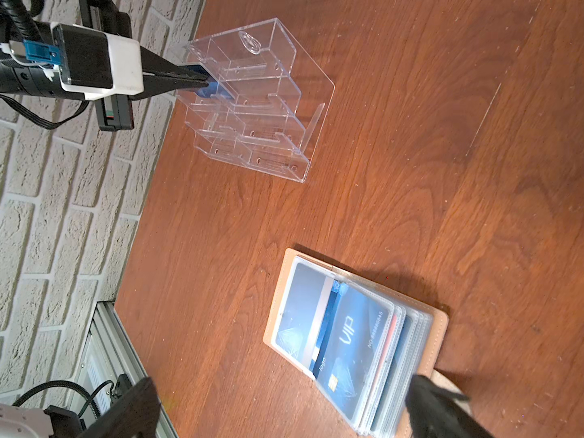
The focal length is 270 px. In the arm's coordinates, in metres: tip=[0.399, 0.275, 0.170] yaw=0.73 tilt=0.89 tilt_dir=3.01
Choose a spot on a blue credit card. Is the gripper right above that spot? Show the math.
Blue credit card: pixel (361, 317)
Going straight down, the gripper lands at: (398, 341)
Gap right in the image ~ -0.030 m
Gap up in the image ~ 0.013 m
Image right, in the arm's axes = (cos(yaw), sin(yaw)) = (cos(0.73), sin(0.73)) = (0.745, 0.667)
Image up, in the arm's axes = (-sin(yaw), cos(yaw)) = (-0.667, 0.745)
Move = gap right * image right + gap up * image up = -0.030 * (0.745, 0.667) + 0.013 * (-0.667, 0.745) = (-0.031, -0.010) m
New position = tip + move = (0.399, 0.275) + (-0.031, -0.010) = (0.368, 0.265) m
Length of the move = sqrt((-0.031)**2 + (-0.010)**2) = 0.033 m
Lined up (within 0.02 m)? 0.033 >= 0.02, so no
